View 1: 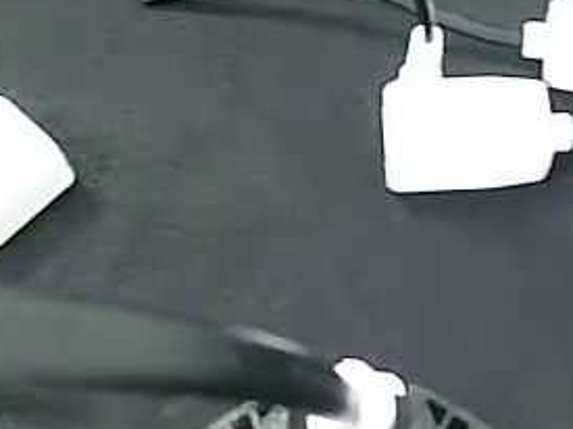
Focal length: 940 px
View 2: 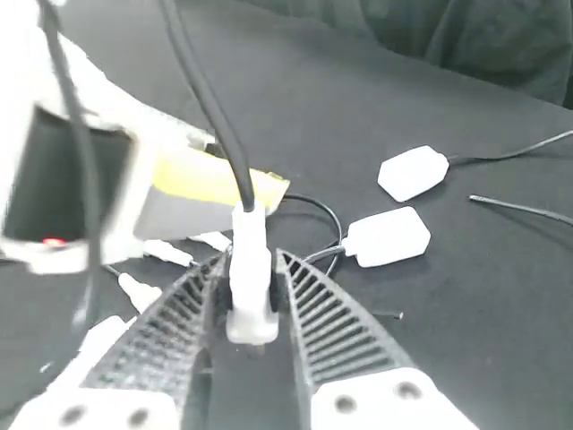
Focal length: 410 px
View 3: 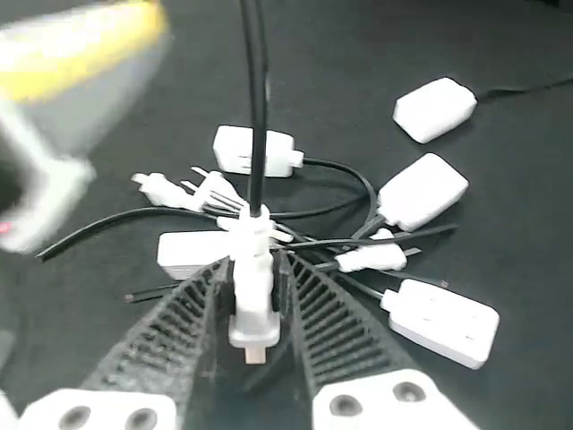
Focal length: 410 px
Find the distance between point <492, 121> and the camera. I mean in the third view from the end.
~10.5 inches

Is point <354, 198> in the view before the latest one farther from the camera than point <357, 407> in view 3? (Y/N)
Y

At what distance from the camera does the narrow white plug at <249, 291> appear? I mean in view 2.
~4.7 inches

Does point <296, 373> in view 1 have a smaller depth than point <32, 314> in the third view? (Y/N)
Y

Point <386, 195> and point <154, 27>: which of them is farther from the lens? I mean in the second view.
point <154, 27>

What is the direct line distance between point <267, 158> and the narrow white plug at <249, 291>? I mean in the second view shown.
~9.5 inches

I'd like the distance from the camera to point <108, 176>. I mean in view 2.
~4.7 inches

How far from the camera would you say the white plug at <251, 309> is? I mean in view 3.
~5.0 inches

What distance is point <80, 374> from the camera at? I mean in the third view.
~9.1 inches

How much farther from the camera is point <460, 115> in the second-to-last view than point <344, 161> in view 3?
3.6 inches

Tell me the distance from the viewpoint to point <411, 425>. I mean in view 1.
~4.8 inches

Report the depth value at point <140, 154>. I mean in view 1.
~11.5 inches

